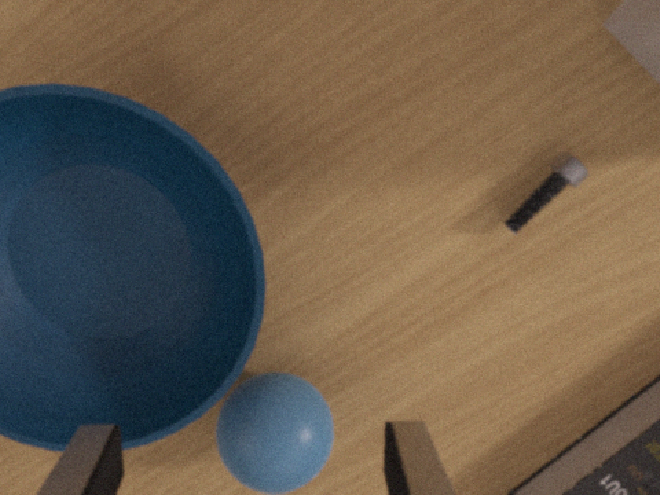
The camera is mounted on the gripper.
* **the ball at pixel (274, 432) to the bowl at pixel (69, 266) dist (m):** 0.096
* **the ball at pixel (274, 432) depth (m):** 0.228
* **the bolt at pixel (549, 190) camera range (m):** 0.240
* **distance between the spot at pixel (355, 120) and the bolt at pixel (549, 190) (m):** 0.072
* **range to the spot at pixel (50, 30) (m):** 0.228
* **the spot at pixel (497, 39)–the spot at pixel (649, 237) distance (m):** 0.094
